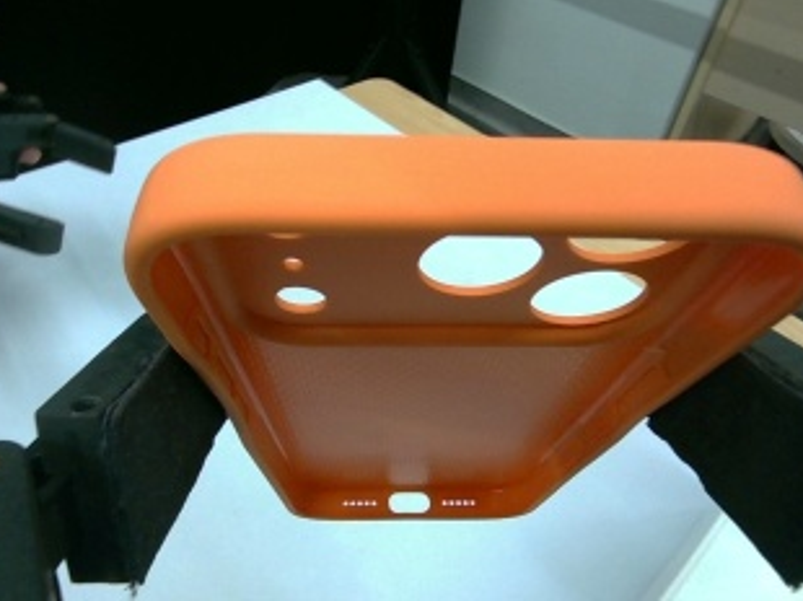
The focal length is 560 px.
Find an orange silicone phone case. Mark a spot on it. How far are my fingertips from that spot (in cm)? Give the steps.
Where the fingertips would meet: pixel (432, 322), depth ~ 11.2 cm
Orange silicone phone case: pixel (387, 348), depth ~ 8.0 cm
Forward = object depth - fingertip depth = 8.0 - 11.2 = -3.2 cm
Right of the fingertips ~ -0.9 cm
Down from the fingertips ~ 0.2 cm
Distance = sqrt(forward**2 + right**2 + down**2) = sqrt((-3.2)**2 + (-0.9)**2 + 0.2**2) = 3.3 cm
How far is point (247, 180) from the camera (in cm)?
5.1
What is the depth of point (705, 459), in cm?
8.4
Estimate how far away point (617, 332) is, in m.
0.079
